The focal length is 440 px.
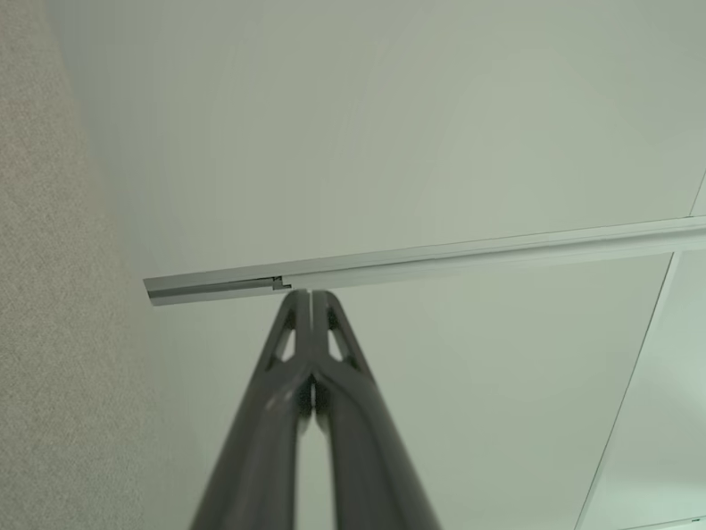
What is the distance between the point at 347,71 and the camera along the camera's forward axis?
0.610 m

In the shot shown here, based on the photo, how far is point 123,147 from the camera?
0.617m

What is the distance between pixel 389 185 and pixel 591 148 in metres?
0.313

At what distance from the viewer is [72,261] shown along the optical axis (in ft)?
0.936

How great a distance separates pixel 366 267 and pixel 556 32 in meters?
0.441

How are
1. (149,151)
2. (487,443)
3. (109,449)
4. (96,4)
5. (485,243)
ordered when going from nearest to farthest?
(109,449), (96,4), (149,151), (485,243), (487,443)

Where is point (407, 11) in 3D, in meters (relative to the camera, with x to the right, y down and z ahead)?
(0.070, -0.330, 0.577)

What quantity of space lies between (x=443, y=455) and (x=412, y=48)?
0.887m

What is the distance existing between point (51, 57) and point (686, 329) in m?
1.144

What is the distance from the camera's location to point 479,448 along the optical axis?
106.5cm

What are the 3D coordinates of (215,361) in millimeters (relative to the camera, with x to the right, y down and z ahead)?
(-272, 191, 845)

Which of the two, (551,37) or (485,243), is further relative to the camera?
(485,243)

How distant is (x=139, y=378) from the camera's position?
37.0 cm

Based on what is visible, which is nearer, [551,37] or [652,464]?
[551,37]

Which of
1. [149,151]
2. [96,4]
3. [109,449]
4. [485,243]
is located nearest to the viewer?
[109,449]

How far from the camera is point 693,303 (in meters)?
0.894

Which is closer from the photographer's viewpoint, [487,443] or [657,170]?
[657,170]

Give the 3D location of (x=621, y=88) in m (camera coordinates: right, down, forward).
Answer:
(0.386, -0.254, 0.654)

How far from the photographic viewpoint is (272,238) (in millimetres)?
732

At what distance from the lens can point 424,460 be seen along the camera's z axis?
3.455 feet

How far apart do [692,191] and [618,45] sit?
29.9cm

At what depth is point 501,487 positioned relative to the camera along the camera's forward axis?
1.133 m

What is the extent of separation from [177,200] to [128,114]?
0.140 meters
